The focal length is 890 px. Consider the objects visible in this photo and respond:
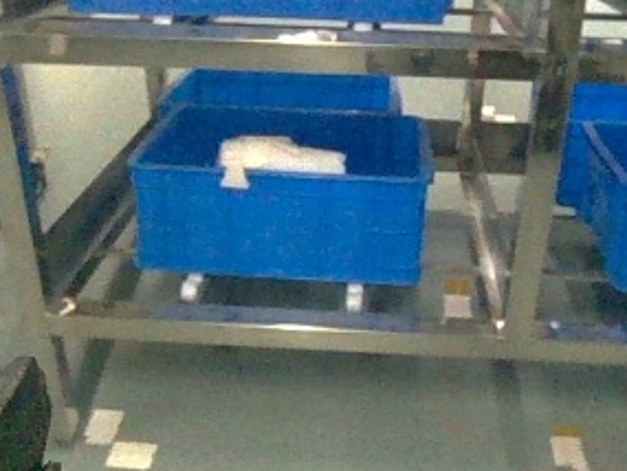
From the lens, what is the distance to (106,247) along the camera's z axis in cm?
145.1

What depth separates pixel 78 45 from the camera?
991mm

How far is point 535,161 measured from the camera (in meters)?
1.027

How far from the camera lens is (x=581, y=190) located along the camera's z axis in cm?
146.4

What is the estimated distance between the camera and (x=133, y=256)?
147.3 centimetres

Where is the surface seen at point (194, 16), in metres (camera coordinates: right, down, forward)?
(-0.141, -0.260, 1.044)

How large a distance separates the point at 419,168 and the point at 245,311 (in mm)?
322

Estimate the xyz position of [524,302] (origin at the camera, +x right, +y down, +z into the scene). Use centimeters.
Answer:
(27.1, 8.6, 114.7)

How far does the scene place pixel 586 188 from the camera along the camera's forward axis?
1449mm

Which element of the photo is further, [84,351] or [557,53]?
[84,351]

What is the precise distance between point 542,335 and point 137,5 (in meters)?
0.666

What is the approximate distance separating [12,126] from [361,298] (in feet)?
1.710

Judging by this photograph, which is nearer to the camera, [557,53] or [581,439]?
[557,53]

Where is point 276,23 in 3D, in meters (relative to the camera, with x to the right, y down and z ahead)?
(-0.044, -0.252, 1.041)

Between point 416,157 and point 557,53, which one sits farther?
point 416,157

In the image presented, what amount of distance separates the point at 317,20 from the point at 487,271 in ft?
1.969

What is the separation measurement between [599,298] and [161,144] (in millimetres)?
773

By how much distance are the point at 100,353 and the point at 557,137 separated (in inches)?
35.74

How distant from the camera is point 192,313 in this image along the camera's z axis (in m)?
1.233

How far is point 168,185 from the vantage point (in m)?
1.239

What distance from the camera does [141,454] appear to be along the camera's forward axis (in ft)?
4.534
